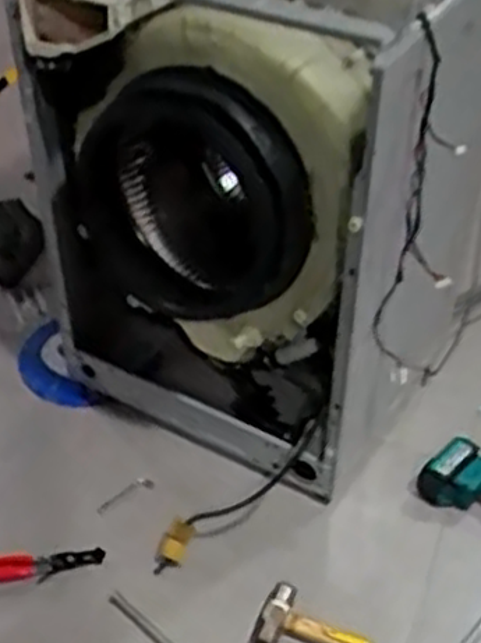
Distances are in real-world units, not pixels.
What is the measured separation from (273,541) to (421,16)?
0.805 m

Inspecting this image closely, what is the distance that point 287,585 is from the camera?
1423 mm

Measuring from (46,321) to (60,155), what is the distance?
497 mm

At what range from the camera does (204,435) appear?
164.8 centimetres

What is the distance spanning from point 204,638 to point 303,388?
448 mm

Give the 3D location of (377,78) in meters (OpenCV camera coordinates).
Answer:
(0.161, -0.288, 1.163)

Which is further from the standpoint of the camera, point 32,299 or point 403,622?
point 32,299

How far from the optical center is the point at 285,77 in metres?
1.263

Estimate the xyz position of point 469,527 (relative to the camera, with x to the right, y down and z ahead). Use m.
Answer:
(0.369, 0.335, 1.517)

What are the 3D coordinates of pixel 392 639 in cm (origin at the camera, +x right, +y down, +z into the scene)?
(22.8, 47.6, 137.7)

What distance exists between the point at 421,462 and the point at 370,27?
2.440ft

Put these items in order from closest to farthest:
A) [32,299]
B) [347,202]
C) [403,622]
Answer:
[347,202]
[403,622]
[32,299]

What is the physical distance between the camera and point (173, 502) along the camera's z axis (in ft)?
5.161

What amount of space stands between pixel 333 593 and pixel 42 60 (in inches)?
35.93

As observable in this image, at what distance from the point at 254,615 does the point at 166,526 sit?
0.204 m

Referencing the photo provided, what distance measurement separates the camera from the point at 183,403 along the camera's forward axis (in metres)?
1.660

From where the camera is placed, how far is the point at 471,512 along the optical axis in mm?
1529

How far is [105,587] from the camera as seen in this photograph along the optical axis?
1452mm

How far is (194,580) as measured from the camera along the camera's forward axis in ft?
4.726

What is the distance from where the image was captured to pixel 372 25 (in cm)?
112.9

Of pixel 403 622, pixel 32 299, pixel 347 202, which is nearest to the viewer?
pixel 347 202

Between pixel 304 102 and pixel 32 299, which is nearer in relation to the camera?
pixel 304 102
